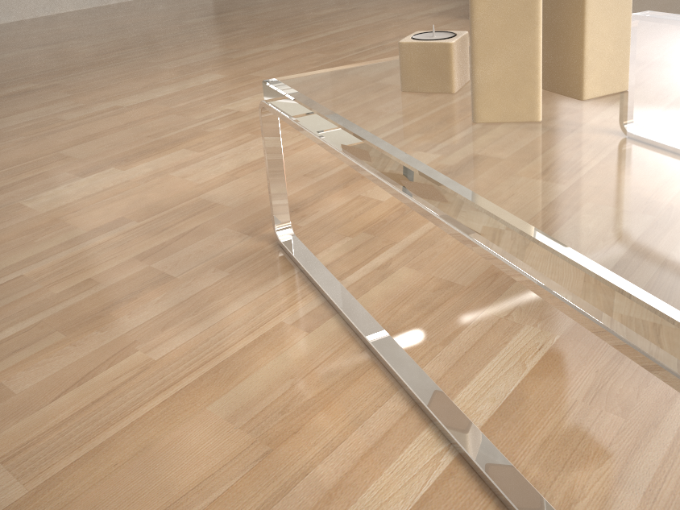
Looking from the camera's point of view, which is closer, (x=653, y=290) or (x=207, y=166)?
(x=653, y=290)

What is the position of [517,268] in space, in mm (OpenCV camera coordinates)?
(122, 9, 492)

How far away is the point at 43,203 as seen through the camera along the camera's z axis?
1.27 metres

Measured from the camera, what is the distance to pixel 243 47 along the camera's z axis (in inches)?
96.6

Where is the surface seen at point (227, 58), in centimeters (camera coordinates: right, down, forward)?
(-38, -66, 231)

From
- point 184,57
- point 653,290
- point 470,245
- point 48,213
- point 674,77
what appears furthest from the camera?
point 184,57

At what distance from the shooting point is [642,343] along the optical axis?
0.40 meters

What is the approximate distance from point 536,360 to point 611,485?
17 cm

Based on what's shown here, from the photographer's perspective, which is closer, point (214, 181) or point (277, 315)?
point (277, 315)

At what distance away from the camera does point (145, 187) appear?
4.26ft

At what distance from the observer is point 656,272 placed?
416mm

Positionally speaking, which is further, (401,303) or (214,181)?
(214,181)

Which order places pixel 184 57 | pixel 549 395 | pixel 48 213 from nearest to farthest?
pixel 549 395 → pixel 48 213 → pixel 184 57

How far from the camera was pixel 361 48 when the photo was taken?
2.27 m

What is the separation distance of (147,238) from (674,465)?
0.77 meters

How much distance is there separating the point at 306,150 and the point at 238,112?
37 centimetres

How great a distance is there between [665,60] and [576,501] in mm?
533

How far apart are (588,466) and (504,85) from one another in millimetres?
340

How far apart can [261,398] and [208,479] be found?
109 millimetres

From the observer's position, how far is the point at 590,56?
70 cm

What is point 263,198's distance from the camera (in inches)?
47.4

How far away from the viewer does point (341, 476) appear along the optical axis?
65 cm

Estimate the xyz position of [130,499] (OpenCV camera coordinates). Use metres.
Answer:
(-0.18, 0.20, 0.65)
